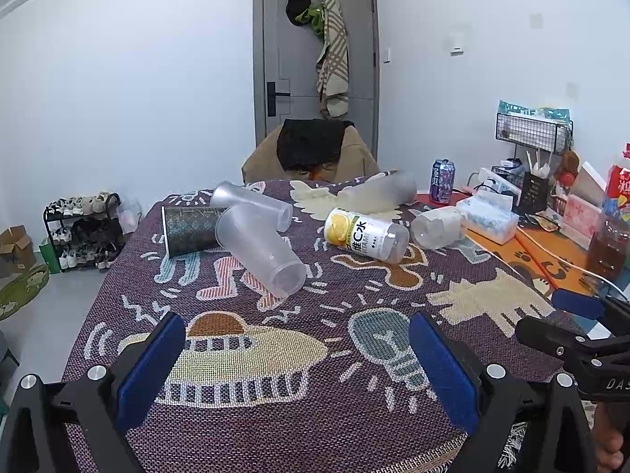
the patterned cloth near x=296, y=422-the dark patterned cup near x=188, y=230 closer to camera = patterned cloth
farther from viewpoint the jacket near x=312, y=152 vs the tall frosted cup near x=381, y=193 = jacket
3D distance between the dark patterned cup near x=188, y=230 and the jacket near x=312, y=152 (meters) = 0.829
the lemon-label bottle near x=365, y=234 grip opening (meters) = 0.060
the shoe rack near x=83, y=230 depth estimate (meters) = 1.566
